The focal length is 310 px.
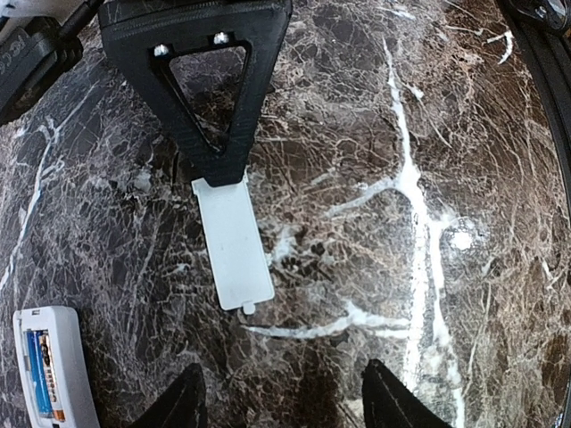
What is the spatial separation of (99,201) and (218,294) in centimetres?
8.4

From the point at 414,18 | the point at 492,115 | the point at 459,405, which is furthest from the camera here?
the point at 414,18

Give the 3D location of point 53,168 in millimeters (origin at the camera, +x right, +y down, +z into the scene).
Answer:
(-142, -30, 156)

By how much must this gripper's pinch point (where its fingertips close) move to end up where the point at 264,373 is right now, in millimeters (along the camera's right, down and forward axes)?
(-8, 12, 25)

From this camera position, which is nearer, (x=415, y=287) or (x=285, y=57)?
(x=415, y=287)

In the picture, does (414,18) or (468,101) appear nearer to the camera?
(468,101)

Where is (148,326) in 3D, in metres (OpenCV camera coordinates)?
(-0.060, 0.051, 0.126)

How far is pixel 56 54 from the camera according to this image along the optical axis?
8.9 centimetres

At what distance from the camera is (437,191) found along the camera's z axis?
13.5 centimetres

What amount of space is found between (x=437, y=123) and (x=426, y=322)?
103 mm

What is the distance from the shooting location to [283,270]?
0.426ft

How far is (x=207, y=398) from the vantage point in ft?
0.244

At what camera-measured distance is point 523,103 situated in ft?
0.480

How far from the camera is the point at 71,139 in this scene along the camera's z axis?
0.161 meters

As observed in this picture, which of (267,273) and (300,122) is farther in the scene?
(300,122)

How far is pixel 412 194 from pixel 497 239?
2.02 inches

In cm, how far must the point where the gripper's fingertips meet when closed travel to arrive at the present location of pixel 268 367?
2.8

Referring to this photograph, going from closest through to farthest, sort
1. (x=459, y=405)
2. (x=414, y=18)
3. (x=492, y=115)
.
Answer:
(x=459, y=405)
(x=492, y=115)
(x=414, y=18)

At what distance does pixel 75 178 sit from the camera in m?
0.152

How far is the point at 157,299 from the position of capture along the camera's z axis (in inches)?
5.10

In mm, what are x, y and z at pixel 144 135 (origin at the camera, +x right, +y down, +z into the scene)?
(-75, -45, 156)

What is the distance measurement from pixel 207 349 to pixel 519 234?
0.536 feet

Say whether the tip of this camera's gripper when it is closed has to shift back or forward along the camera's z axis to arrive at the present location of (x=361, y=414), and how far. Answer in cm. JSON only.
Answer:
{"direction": "back", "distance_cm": 2.0}

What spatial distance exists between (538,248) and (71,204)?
0.259 m

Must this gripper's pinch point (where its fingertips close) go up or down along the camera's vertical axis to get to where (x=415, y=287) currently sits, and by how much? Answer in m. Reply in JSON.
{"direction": "up", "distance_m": 0.022}

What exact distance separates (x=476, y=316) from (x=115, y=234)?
18.0 cm

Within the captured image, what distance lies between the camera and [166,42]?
8.7 cm
